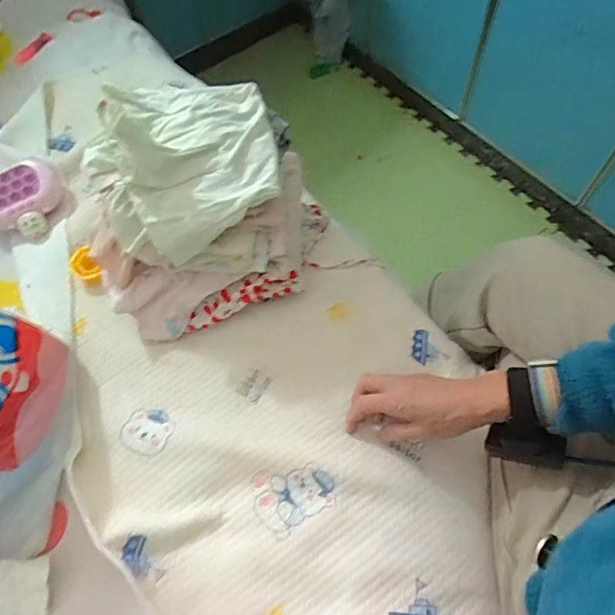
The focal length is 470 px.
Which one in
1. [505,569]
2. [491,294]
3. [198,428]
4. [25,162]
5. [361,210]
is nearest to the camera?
[505,569]

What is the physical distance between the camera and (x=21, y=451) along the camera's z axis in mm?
480

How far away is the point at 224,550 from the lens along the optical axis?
1.624 feet

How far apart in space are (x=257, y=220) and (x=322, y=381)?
8.13 inches

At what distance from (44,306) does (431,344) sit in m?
0.503

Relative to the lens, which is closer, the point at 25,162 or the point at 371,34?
the point at 25,162

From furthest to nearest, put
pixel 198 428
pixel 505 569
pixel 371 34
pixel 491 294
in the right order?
pixel 371 34, pixel 491 294, pixel 198 428, pixel 505 569

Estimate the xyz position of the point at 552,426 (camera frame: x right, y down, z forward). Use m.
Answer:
(0.226, 0.110, 0.435)

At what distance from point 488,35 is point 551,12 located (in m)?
0.242

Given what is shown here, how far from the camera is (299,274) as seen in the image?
62.0 centimetres

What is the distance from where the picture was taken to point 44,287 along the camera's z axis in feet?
2.027

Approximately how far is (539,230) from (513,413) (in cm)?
90.9

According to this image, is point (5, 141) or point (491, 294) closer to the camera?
point (491, 294)

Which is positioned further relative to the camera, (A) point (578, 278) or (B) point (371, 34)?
(B) point (371, 34)

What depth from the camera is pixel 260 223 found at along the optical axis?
0.539 metres

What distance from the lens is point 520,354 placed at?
58.4 cm

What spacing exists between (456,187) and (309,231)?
0.776m

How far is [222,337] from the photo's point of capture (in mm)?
589

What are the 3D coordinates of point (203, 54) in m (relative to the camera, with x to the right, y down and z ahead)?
(-0.284, -0.694, 1.294)

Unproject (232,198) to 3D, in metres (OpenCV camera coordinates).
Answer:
(-0.082, -0.119, 0.514)

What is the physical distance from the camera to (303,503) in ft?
1.665

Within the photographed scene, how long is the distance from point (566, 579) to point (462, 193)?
1.162 meters

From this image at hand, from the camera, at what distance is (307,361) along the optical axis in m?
0.579
